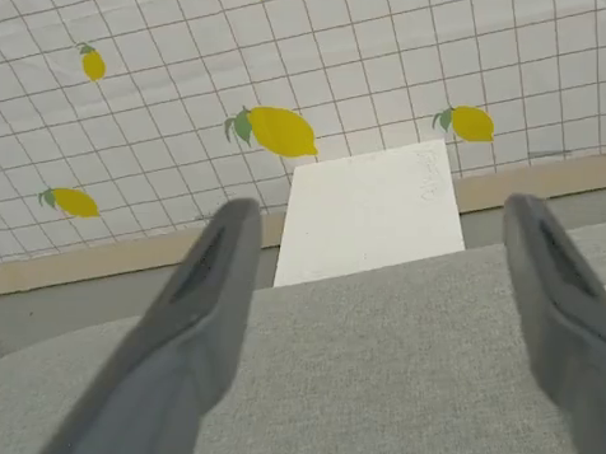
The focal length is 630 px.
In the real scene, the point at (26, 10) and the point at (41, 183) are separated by 276 mm, point to point.
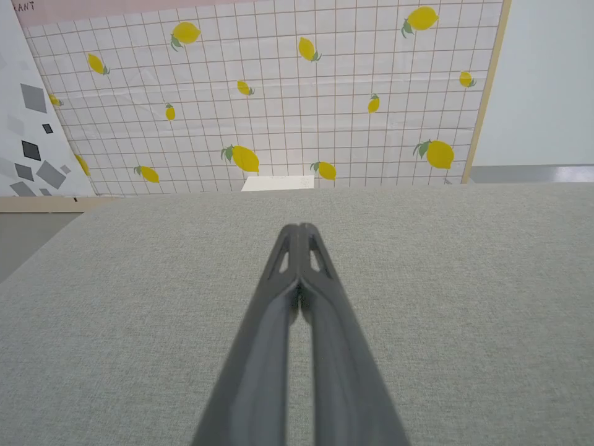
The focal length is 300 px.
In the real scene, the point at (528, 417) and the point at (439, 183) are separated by 872 mm, point to point.
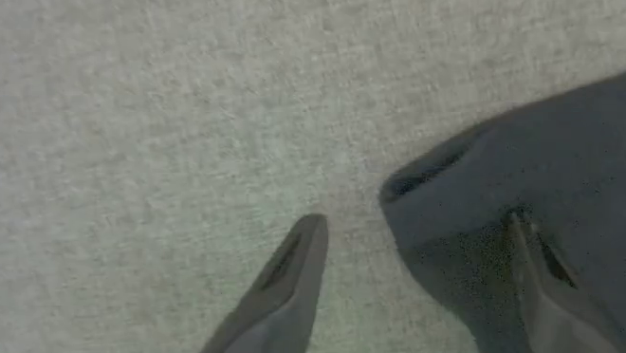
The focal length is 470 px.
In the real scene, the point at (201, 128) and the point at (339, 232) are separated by 42 mm, point to point.
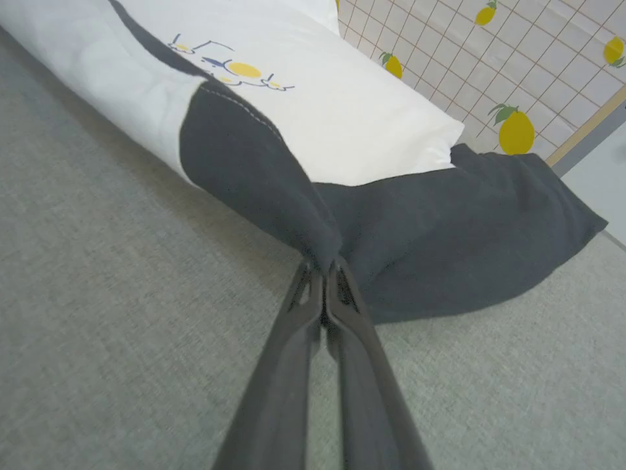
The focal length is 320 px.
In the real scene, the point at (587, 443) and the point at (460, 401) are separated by 77 mm, point to point.
